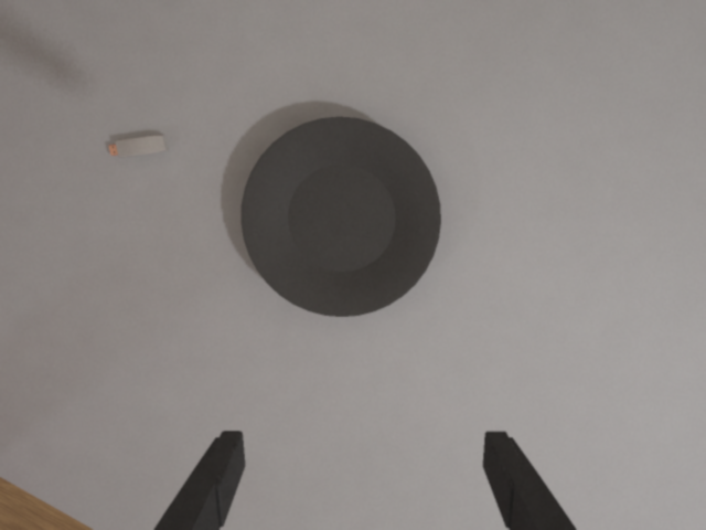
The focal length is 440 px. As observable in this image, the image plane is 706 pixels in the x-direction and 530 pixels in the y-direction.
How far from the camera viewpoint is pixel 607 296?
1.171 feet

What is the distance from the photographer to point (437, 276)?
0.36 m

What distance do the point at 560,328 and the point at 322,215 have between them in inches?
8.45

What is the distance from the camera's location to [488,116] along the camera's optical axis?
1.081 ft

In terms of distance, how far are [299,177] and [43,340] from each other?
265 mm

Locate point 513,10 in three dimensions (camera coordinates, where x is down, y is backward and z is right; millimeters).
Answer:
(-179, -313, 113)

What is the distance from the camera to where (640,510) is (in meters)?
0.40

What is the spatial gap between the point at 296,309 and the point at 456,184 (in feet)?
0.53

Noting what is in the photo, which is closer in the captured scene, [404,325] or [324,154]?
[324,154]

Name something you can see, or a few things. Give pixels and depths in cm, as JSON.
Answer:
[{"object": "plate", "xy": [341, 216], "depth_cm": 34.6}]

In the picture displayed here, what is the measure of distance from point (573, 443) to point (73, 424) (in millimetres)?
444

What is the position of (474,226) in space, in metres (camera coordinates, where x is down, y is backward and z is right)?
(-0.030, -0.348, 0.095)

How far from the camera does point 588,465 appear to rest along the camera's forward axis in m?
0.39

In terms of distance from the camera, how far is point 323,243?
0.35 metres

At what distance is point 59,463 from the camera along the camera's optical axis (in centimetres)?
41.0

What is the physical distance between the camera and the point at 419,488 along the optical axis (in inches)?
15.86

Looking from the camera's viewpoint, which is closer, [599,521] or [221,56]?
[221,56]
